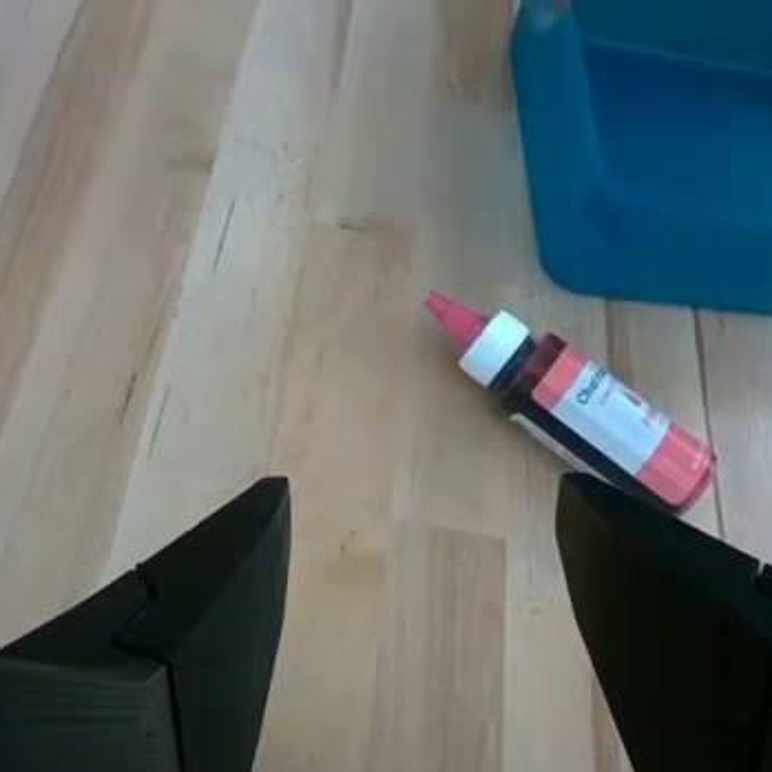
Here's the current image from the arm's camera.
For the small red bottle, the width is 0.034 m.
The photo places the small red bottle at a depth of 0.251 m.
